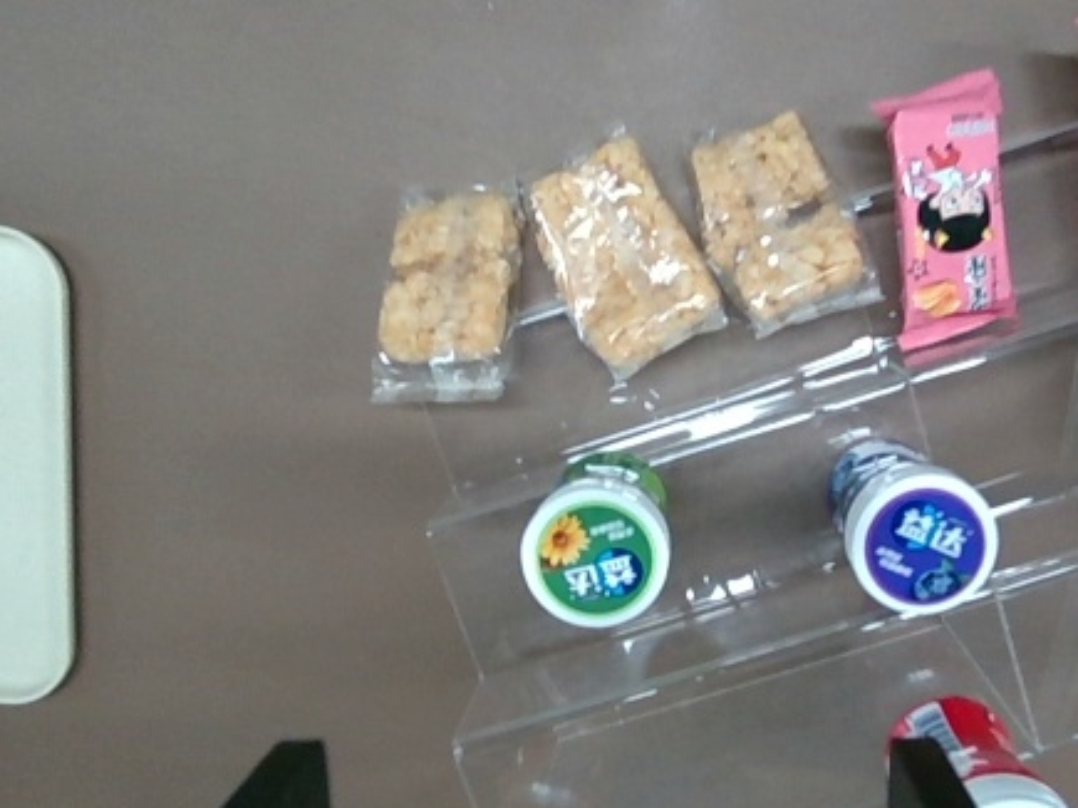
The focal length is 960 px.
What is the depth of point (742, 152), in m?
0.474
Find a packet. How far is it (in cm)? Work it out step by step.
Position in the image: (940, 127)
Edges: (935, 87), (963, 334)
Apparent span = sqrt((963 - 935)**2 + (334 - 87)**2) = 249 px
Physical span ~ 11.5 cm
Depth = focal length * physical span / apparent span = 960 * 11.5 / 249 = 44.3 cm
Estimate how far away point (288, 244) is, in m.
0.509
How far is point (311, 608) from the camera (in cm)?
53.6
